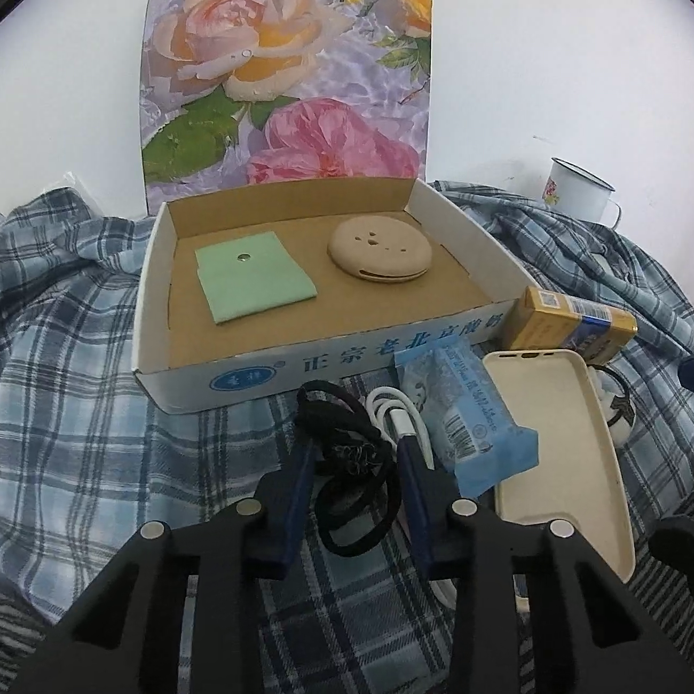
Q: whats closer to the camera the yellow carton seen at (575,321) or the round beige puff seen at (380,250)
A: The yellow carton
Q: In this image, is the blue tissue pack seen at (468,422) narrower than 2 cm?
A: Nope
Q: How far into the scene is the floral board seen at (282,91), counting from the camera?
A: 23.1 cm
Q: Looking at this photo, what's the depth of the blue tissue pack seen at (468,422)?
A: 12.7 cm
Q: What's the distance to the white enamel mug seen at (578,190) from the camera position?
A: 32.3 cm
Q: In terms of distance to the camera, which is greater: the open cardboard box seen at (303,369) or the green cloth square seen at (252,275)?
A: The green cloth square
